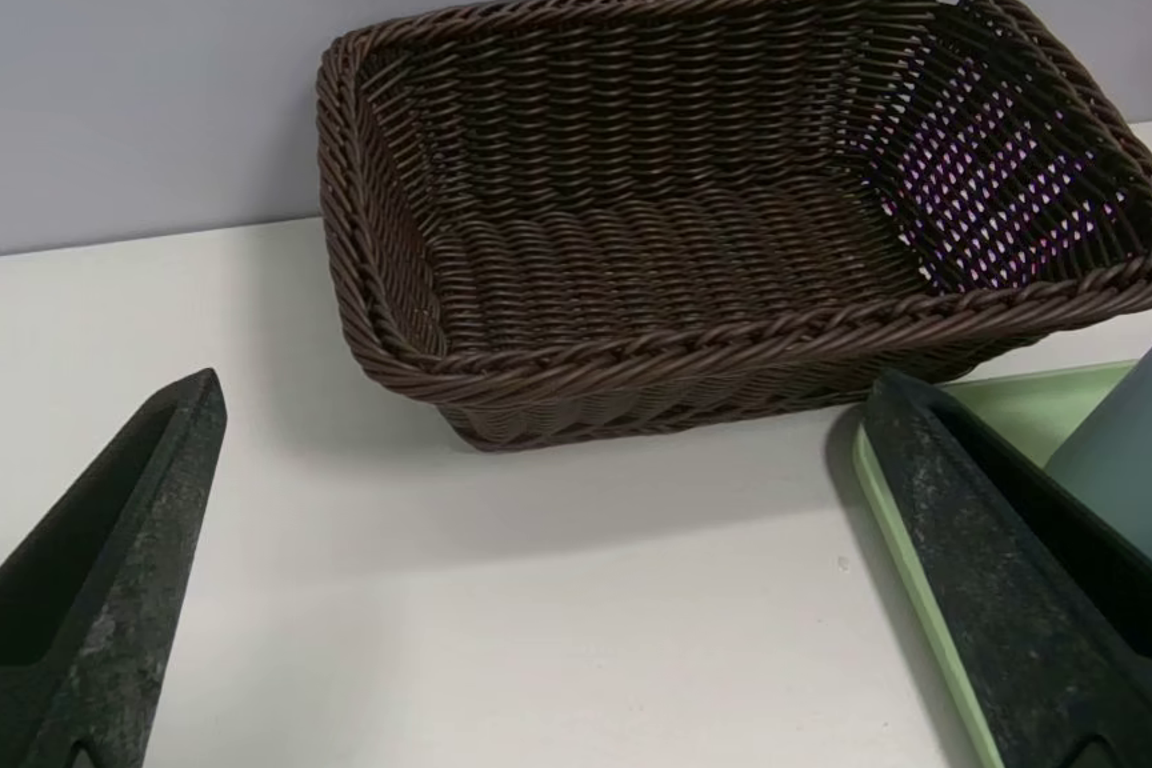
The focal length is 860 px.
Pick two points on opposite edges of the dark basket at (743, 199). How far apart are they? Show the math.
Actual span ≈ 29.8 cm
Edge pixels: (326, 247), (1149, 150)
Span in pixels = √((1149 - 326)² + (247 - 150)²) = 829 px
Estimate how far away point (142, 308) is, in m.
0.424
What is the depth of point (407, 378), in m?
0.270
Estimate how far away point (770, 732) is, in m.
0.298
